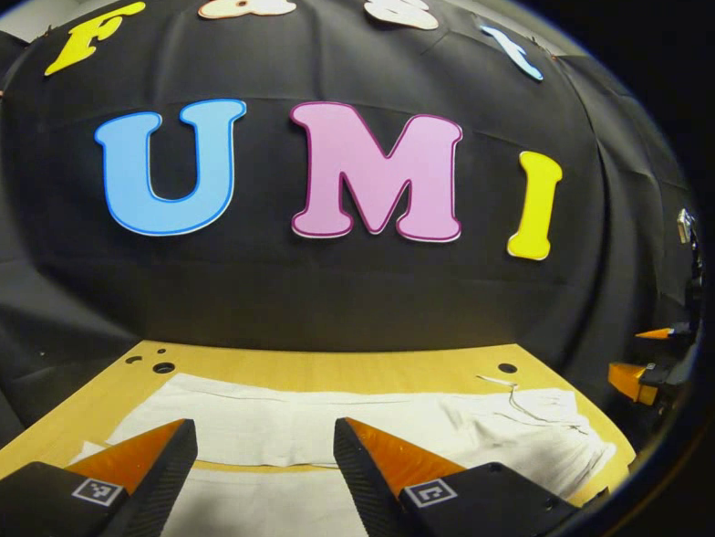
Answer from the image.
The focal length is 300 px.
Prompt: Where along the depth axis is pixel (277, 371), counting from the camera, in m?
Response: 0.592 meters

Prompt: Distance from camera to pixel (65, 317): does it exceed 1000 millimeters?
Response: no

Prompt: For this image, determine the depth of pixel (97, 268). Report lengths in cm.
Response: 48.4 centimeters

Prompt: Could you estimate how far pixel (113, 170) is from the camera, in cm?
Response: 41.5 centimeters

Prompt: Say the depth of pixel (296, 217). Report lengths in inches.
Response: 21.4 inches

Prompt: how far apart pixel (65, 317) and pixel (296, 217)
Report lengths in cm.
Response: 69.2 centimeters

